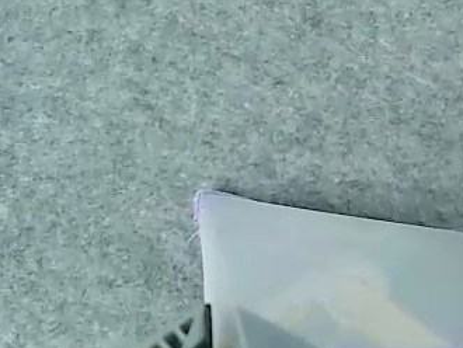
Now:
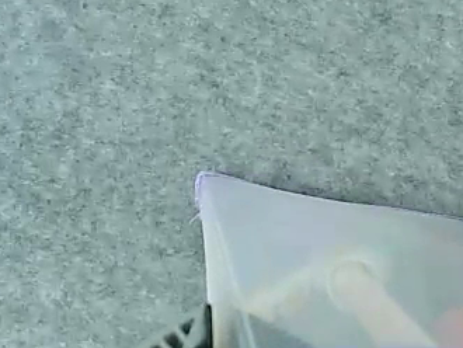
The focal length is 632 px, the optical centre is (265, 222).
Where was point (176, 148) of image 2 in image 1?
[116, 176]
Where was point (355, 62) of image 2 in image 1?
[290, 69]
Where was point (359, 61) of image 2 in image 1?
[294, 67]
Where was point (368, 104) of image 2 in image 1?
[307, 111]
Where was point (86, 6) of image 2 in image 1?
[11, 39]
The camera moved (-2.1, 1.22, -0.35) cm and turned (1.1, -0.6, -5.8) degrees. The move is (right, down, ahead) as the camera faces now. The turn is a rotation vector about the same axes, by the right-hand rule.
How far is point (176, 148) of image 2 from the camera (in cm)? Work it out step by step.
In image 1: (116, 176)
Lens distortion: small
Without the rotation = (116, 176) rotated by (-1.1, 0.6, 5.8) degrees = (128, 174)
Disparity in x = 128 - 176 = -48 px
Pixels from centre = 128 - 265 = -137 px
Depth = (focal length * move right - pixels from centre * move ahead) / disparity = (632 * (-2.1) - (-137) * (-0.35)) / (-48) = (-1327.2 - 47.95) / (-48) = -1375.15 / (-48) = 28.6 cm
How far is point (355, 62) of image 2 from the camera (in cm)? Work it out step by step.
In image 1: (290, 69)
Lens distortion: small
Without the rotation = (290, 69) rotated by (-1.1, 0.6, 5.8) degrees = (311, 85)
Disparity in x = 311 - 355 = -44 px
Pixels from centre = 311 - 265 = 46 px
Depth = (focal length * move right - pixels from centre * move ahead) / disparity = (632 * (-2.1) - 46 * (-0.35)) / (-44) = (-1327.2 - (-16.1)) / (-44) = -1311.1 / (-44) = 29.8 cm
